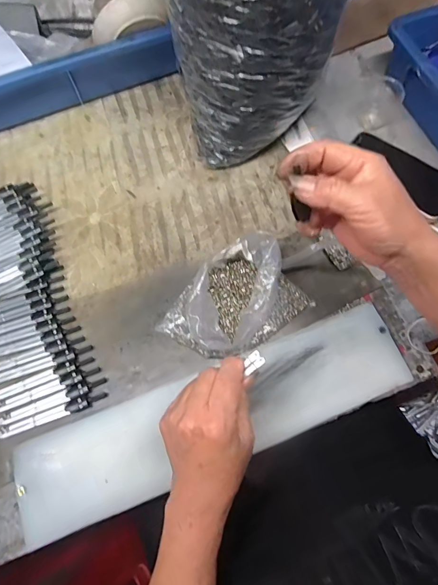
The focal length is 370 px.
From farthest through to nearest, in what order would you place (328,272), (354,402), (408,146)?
(408,146) > (328,272) > (354,402)

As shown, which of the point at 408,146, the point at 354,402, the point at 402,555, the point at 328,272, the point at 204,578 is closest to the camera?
the point at 402,555

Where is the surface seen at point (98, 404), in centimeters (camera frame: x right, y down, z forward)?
(-12.6, 11.5, 38.7)

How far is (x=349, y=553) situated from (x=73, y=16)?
0.686m

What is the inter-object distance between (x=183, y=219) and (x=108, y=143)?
0.160 meters

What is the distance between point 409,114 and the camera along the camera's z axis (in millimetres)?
510

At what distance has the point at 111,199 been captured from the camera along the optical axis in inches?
18.78

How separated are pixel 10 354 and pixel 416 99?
1.921ft

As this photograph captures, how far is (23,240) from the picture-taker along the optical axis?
43.8 cm

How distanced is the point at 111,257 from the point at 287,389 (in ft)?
0.840

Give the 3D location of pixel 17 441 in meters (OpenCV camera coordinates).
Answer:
(-0.200, 0.147, 0.371)

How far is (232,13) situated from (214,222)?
21.3cm

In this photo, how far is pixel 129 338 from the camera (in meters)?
0.416

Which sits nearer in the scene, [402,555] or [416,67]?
[402,555]

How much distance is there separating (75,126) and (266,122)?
0.270m

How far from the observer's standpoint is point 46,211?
1.514 ft

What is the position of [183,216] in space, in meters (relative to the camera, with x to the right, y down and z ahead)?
(-0.045, -0.097, 0.467)

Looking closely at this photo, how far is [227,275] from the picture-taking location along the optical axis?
42.1 cm

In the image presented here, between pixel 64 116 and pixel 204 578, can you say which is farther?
pixel 64 116

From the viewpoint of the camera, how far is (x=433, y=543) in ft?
0.732

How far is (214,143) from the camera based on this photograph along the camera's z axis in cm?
46.2

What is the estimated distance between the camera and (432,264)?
266 millimetres

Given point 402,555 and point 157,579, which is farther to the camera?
point 157,579
